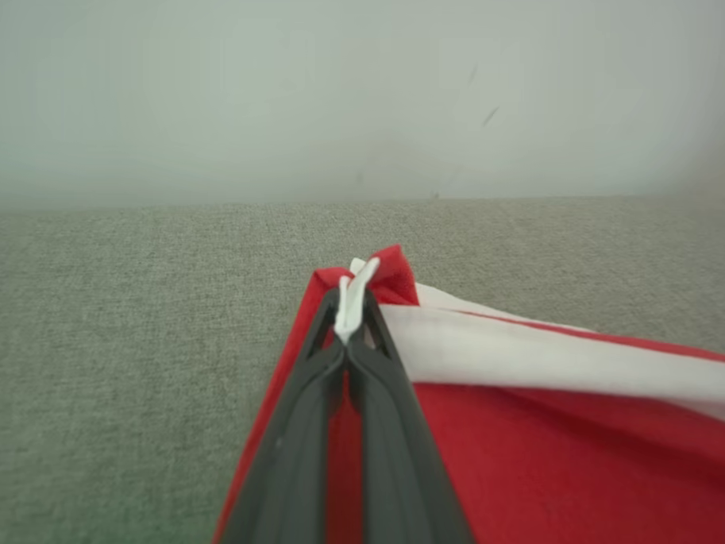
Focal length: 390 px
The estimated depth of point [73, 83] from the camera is 10 inches.
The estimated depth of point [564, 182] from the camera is 17 inches.
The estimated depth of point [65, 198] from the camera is 12 inches.
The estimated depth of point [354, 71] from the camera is 12 inches.
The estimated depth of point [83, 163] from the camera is 11 inches.
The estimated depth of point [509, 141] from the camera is 15 inches.
